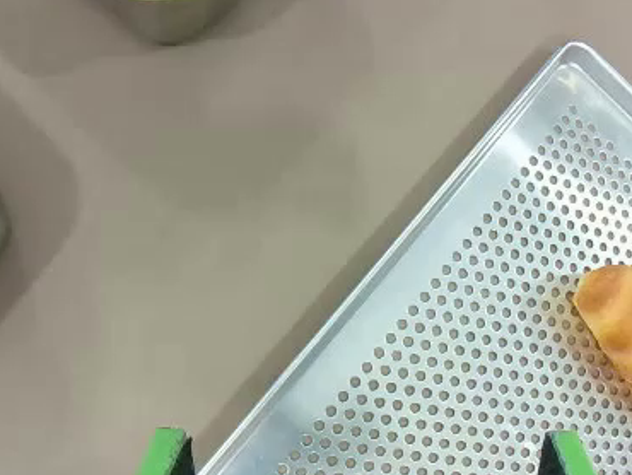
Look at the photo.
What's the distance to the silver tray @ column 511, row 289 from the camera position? 0.275 meters
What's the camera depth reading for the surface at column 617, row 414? 0.271 meters
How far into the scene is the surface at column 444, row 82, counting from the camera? 0.290 meters
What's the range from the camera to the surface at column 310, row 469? 0.253 meters
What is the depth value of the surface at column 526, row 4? 0.304 meters
